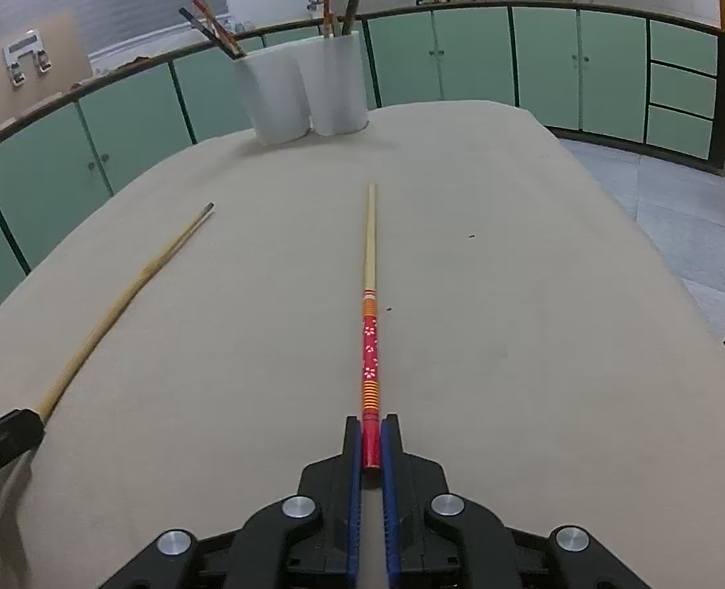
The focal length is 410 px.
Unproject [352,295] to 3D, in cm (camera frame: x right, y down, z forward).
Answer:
(-0.5, 0.1, 19.8)

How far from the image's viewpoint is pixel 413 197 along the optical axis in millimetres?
279

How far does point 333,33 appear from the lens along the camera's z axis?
382 millimetres

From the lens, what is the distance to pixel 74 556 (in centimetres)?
10.0

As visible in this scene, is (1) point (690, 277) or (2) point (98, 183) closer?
(1) point (690, 277)

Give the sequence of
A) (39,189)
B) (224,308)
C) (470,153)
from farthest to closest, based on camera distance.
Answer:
1. (39,189)
2. (470,153)
3. (224,308)

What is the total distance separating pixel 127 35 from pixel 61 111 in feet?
2.853

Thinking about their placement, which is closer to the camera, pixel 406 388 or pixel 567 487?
pixel 567 487

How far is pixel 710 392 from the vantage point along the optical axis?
0.365 feet

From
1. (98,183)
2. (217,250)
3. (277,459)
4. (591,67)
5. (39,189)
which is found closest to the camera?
(277,459)

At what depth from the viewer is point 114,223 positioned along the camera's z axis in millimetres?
384

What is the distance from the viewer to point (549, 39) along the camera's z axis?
1.621m

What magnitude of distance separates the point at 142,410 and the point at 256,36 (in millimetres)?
1974

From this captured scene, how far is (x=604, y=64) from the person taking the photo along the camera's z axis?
59.91 inches

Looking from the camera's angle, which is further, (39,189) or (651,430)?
(39,189)

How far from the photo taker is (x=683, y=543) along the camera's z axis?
7.4cm

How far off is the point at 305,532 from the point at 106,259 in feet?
1.085

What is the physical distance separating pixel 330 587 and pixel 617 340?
0.473 feet

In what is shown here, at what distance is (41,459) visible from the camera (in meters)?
0.139

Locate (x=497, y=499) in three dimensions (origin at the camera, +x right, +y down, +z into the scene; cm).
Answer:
(4.0, 6.0, 10.4)

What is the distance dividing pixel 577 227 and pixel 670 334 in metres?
0.097

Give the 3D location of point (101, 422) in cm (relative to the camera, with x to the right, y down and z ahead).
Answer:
(-12.4, 5.8, 15.5)

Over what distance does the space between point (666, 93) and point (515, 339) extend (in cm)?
215.9
